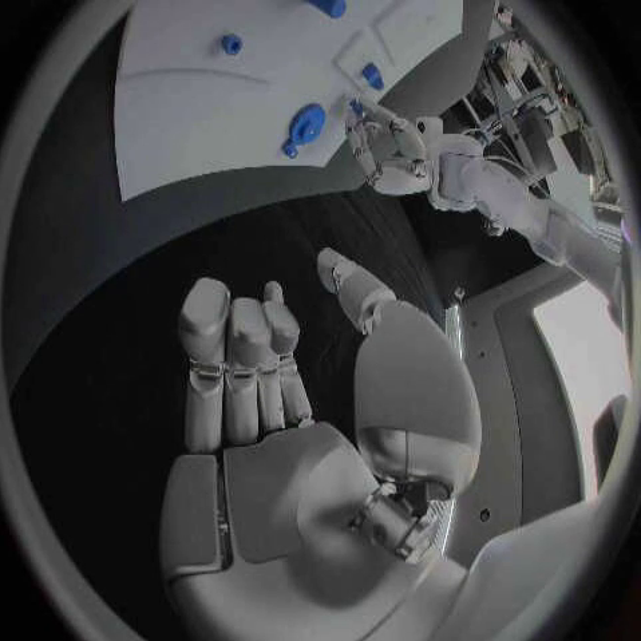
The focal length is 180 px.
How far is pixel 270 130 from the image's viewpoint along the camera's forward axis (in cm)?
18.3

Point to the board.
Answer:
(201,94)

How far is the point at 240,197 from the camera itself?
26.6cm

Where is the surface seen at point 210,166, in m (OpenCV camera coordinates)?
(-0.136, -0.155, 0.167)

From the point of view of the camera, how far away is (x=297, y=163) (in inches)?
11.44

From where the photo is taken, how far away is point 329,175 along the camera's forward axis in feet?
1.44

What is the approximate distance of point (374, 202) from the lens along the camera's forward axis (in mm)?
1597

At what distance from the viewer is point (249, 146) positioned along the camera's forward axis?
184 millimetres

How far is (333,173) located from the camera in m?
0.44

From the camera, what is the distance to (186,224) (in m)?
0.21
